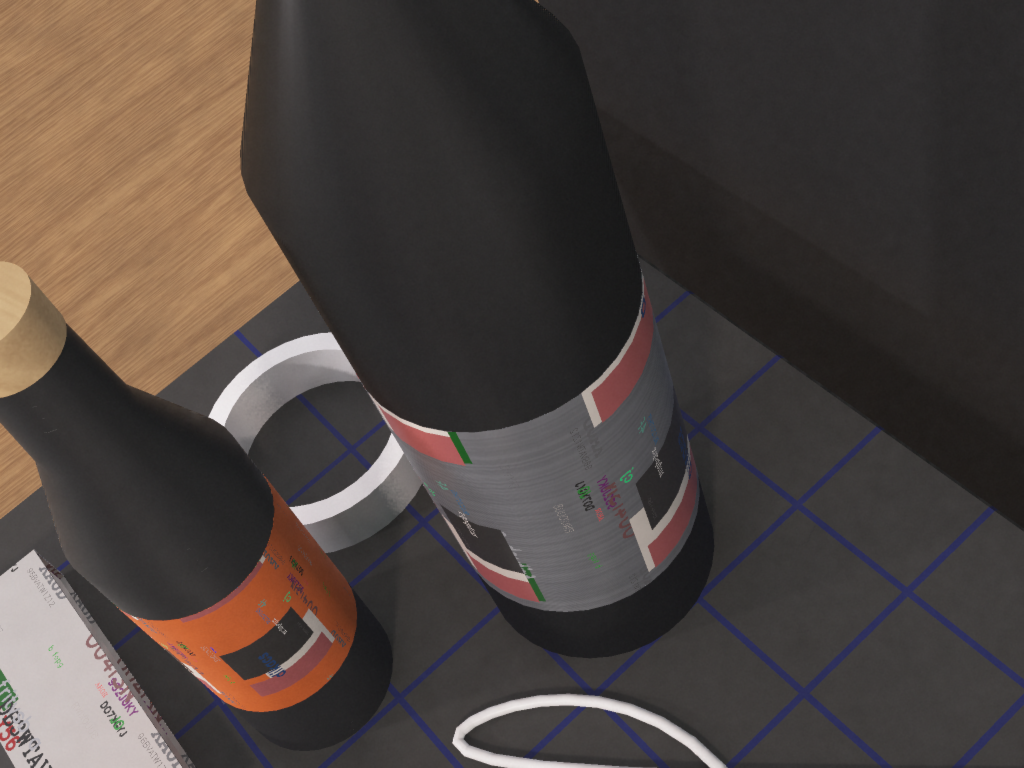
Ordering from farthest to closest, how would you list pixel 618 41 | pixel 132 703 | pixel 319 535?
pixel 618 41
pixel 319 535
pixel 132 703

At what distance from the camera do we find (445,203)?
0.299 m

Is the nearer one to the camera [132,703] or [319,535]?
[132,703]

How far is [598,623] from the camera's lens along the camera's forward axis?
0.465 meters

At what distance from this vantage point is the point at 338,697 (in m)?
0.475

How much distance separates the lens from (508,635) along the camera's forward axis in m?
0.502

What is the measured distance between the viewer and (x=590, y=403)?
37.0cm

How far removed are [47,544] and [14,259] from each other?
1.139 m

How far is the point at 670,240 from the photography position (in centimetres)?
71.9

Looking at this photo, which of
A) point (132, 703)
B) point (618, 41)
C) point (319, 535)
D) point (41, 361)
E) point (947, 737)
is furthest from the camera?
point (618, 41)

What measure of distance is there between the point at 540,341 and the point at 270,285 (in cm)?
118.8

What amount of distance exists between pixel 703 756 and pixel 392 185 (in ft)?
0.815

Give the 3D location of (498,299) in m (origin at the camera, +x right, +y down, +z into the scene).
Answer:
(-0.003, -0.020, 0.323)

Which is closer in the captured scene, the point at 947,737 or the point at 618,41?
the point at 947,737

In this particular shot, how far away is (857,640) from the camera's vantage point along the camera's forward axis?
0.468 m

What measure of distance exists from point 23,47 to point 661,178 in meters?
1.460

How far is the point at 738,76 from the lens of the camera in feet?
1.798

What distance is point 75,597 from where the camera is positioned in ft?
1.840

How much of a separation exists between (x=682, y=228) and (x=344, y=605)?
0.314 metres

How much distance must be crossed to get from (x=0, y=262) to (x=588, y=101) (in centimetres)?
15.1

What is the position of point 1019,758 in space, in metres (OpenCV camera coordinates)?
(0.162, 0.120, 0.432)

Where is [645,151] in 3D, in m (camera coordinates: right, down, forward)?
(0.066, -0.115, 0.668)
